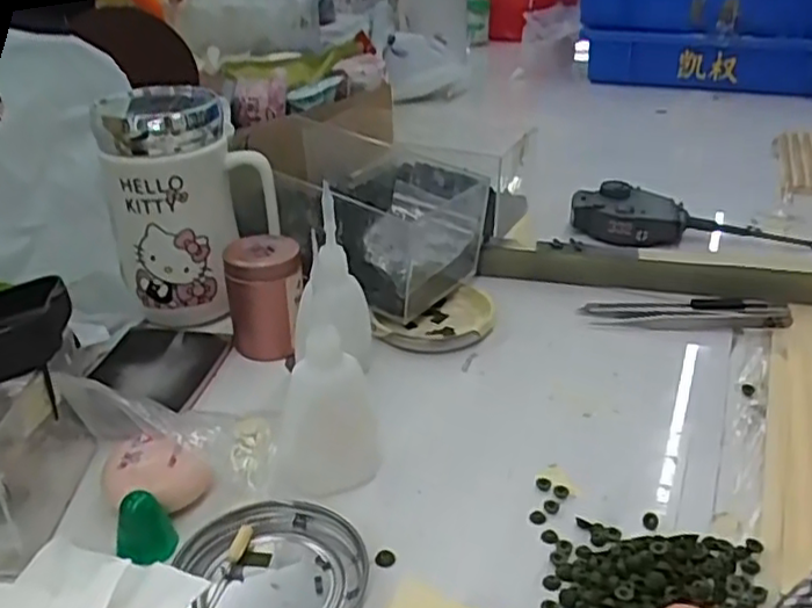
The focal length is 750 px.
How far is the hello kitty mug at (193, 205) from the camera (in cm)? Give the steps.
Edge pixels: (162, 85), (210, 322)
Real size: about 15.2 cm
Size in the image = sqrt((210 - 162)^2 + (322 - 85)^2) = 242 px
Distance from the camera = focal length * real size / size in the image = 750 * 15.2 / 242 = 47.1 cm
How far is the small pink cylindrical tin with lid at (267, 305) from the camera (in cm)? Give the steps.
Edge pixels: (258, 235), (271, 361)
Real size: about 7.7 cm
Size in the image = sqrt((271 - 258)^2 + (361 - 235)^2) = 127 px
Distance from the camera = focal length * real size / size in the image = 750 * 7.7 / 127 = 45.5 cm
